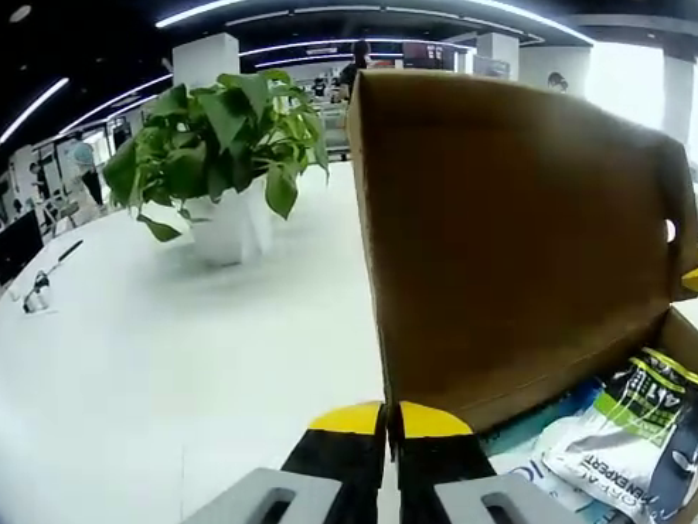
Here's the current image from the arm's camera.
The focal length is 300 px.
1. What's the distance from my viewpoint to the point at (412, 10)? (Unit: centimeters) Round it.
Approx. 351 centimetres
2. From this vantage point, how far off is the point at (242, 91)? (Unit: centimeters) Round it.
Approx. 30 centimetres
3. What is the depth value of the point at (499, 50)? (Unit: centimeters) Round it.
Approx. 406 centimetres
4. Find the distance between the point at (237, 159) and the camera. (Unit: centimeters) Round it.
Approx. 35 centimetres
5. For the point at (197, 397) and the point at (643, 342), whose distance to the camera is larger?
The point at (197, 397)
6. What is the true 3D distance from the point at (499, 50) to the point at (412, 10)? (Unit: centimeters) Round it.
Approx. 189 centimetres
